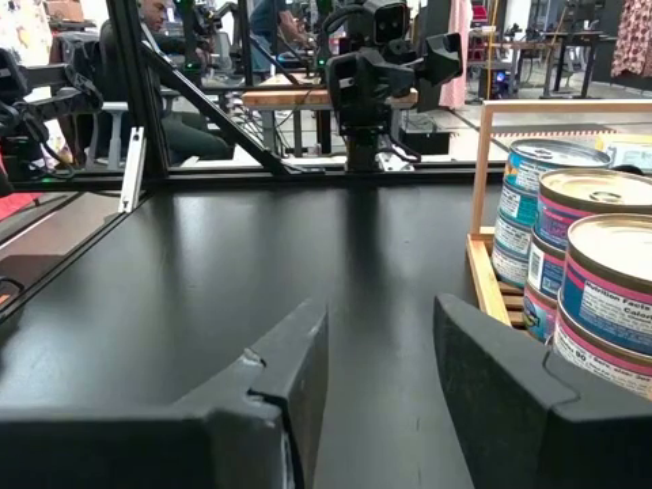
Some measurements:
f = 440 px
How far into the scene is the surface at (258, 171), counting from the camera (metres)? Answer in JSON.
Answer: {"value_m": 0.923}
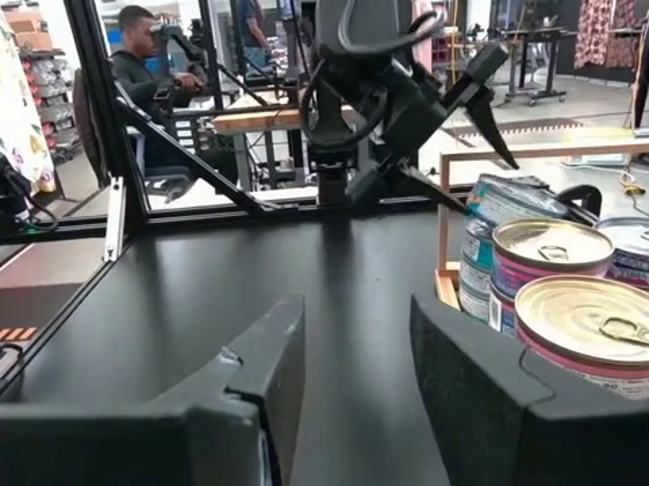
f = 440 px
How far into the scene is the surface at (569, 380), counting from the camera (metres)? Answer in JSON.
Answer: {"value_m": 0.065}
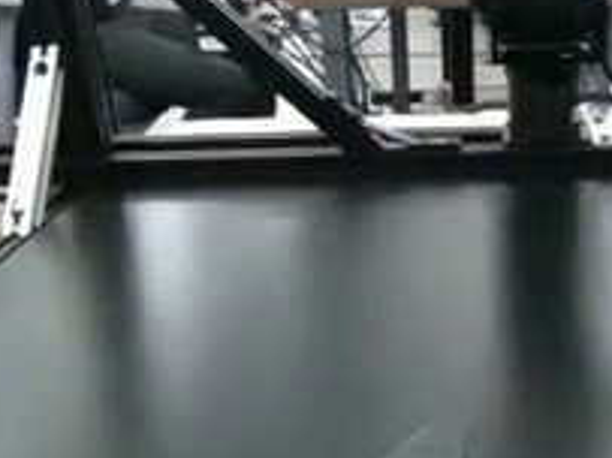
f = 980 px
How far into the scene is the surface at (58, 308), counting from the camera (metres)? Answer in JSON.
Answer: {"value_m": 0.654}
